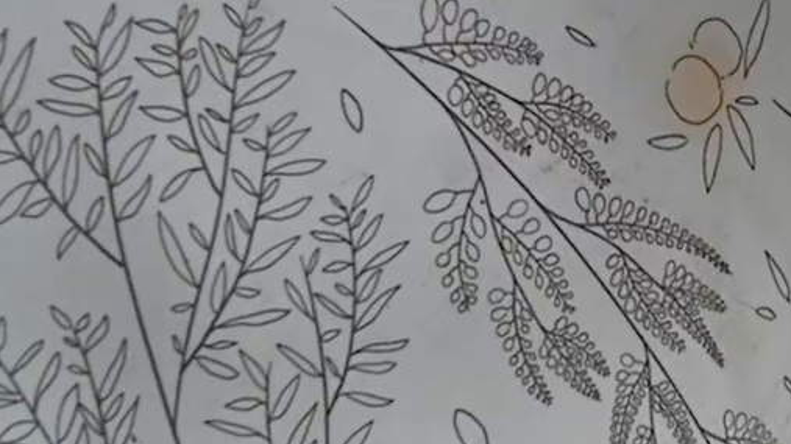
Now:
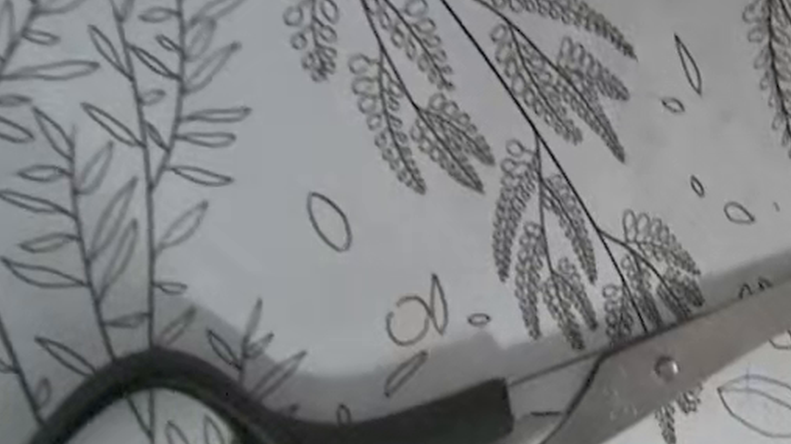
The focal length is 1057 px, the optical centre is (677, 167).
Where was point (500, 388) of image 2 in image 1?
out of view
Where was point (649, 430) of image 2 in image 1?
out of view
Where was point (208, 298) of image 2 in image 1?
out of view
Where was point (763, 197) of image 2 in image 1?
out of view
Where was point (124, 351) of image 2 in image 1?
out of view
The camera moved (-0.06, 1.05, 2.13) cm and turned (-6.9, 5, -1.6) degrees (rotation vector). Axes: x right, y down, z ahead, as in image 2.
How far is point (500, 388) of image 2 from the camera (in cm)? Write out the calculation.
Same point in image 1: out of view, so can't triangulate
Depth ≈ 14.2 cm
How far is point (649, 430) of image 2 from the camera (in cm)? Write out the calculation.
Same point in image 1: out of view, so can't triangulate
Depth ≈ 16.1 cm
